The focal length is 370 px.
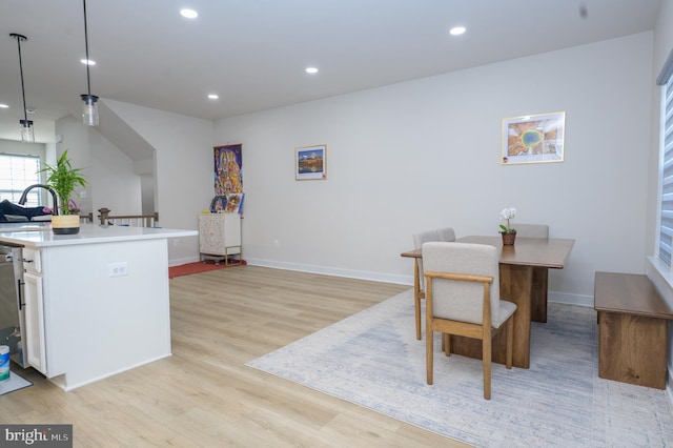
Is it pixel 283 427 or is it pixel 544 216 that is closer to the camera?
pixel 283 427

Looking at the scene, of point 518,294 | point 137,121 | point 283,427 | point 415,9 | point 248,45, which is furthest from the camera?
point 137,121

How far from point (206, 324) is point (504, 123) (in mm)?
3812

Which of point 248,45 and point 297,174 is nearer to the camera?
point 248,45

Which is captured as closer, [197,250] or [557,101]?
[557,101]

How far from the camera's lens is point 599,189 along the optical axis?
3779mm

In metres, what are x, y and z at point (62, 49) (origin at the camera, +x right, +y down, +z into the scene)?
(-2.78, -1.77, 3.81)

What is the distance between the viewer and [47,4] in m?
2.96

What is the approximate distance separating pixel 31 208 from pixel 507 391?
5216mm

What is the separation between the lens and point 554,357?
2.66 meters

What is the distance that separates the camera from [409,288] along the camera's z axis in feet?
15.6

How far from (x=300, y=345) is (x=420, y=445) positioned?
1413 mm

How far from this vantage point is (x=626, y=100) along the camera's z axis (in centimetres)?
363

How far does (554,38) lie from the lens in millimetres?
3619

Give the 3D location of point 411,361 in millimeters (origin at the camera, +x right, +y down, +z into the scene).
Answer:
(528, 964, 2631)

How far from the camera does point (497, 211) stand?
4.31m

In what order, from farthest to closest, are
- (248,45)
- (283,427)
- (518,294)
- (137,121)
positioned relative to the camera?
(137,121)
(248,45)
(518,294)
(283,427)

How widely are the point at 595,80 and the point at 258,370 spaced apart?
13.6 feet

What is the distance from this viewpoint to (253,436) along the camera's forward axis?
5.91 ft

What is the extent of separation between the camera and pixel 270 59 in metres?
4.15

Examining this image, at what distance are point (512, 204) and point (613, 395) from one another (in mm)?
2461

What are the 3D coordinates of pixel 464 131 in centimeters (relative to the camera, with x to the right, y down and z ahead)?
(154, -111, 451)

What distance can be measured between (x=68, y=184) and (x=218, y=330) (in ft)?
5.37
